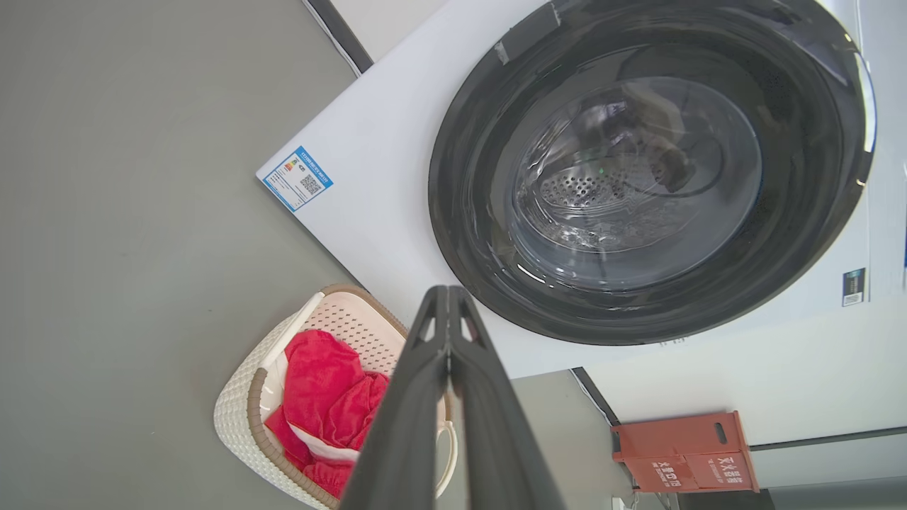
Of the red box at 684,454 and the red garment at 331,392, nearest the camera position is the red garment.
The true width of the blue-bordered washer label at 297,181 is 0.07 metres.
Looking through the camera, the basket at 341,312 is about 0.50 metres away.
